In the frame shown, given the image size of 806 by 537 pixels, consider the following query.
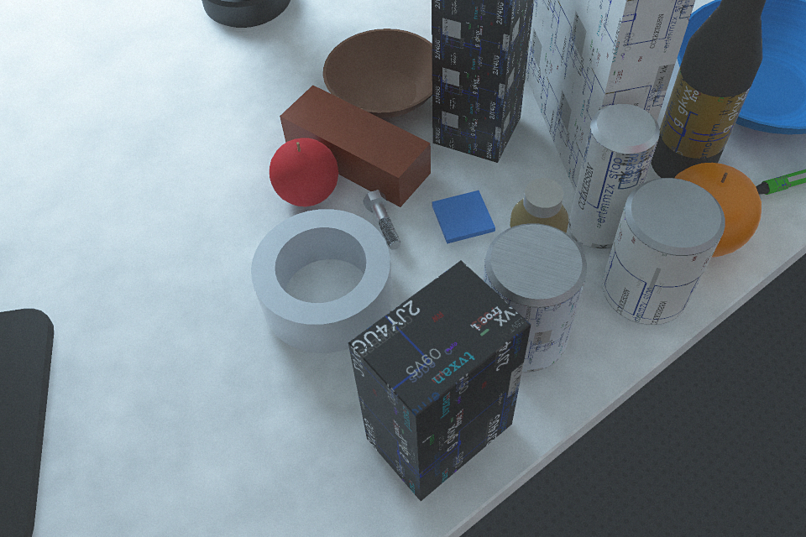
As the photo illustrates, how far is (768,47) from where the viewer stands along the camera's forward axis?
84.7cm

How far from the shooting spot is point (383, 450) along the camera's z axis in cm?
60.0

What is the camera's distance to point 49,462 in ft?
2.054

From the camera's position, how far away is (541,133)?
0.800 metres

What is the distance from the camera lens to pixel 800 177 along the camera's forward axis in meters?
0.741

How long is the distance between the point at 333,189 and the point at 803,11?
1.727ft

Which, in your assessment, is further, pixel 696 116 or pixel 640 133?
pixel 696 116

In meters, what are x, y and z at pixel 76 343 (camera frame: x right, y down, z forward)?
(-0.279, 0.064, 0.685)

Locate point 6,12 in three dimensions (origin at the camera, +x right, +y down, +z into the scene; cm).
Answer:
(-46.5, -30.1, 93.9)

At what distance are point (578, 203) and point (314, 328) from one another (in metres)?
0.250

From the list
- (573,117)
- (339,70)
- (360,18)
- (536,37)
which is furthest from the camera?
(360,18)

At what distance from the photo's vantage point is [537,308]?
1.860 ft

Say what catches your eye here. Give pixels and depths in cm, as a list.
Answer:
- can [611, 171]: 63.0 cm
- block [361, 143]: 74.4 cm

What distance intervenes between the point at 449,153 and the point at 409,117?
64 mm

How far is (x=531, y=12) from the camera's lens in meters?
0.701

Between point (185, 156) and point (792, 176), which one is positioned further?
point (185, 156)

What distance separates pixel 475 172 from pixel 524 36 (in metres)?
0.137

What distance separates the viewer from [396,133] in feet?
2.460
